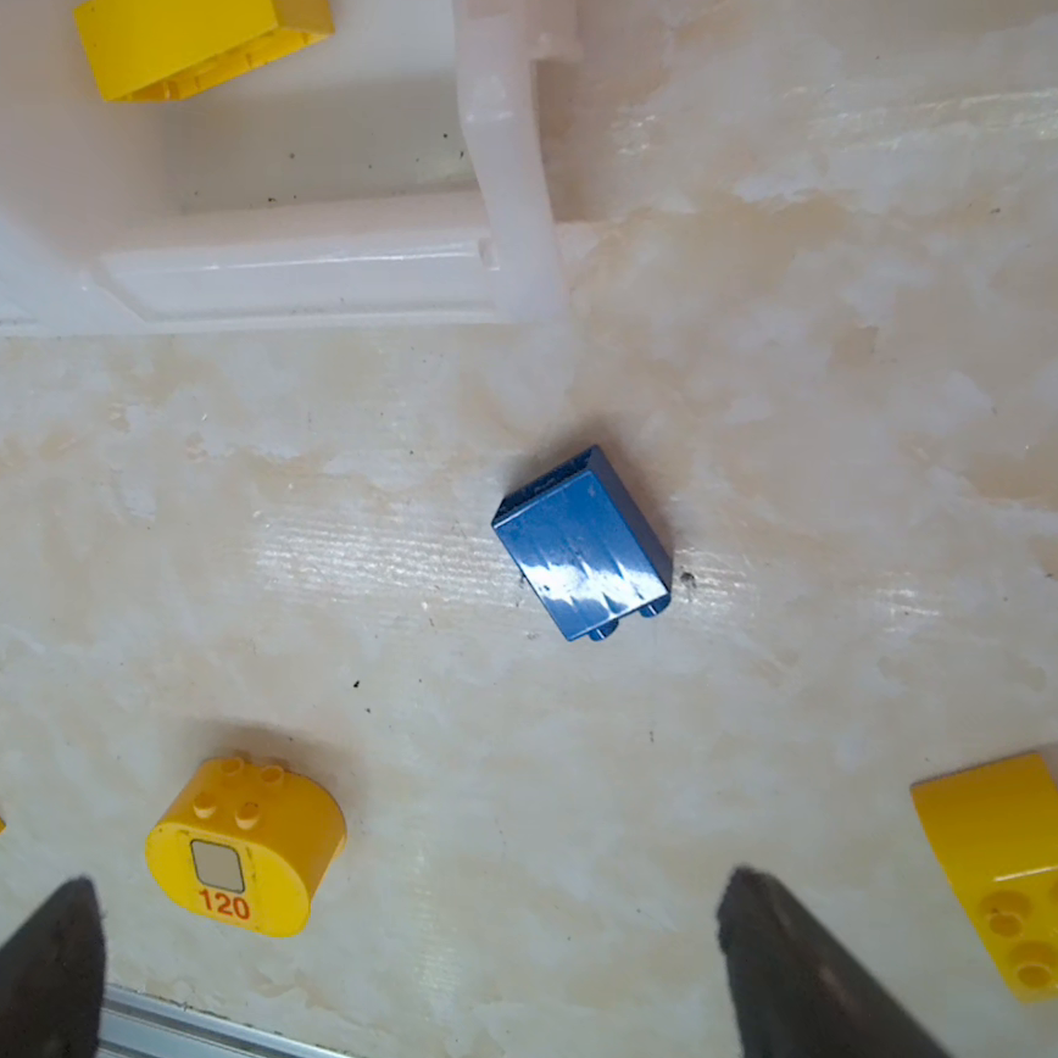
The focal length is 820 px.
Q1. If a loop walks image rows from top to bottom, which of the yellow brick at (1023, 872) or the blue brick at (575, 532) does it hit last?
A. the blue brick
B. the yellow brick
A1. B

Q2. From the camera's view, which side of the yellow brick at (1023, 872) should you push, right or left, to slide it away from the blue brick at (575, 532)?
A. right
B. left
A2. B

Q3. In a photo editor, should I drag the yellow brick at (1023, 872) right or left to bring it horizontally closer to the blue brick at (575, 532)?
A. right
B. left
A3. B

